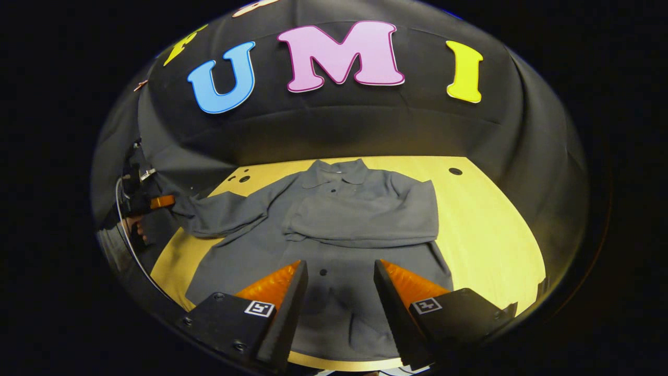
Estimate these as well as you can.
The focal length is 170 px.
the surface at x=275, y=86 camera depth: 41.1 centimetres
the surface at x=421, y=77 camera depth: 34.1 centimetres
the surface at x=329, y=303 camera depth: 20.8 centimetres
the surface at x=364, y=173 camera depth: 54.0 centimetres
the surface at x=245, y=297 camera depth: 7.6 centimetres
the surface at x=408, y=166 camera depth: 54.4 centimetres
the surface at x=440, y=165 depth value: 52.5 centimetres
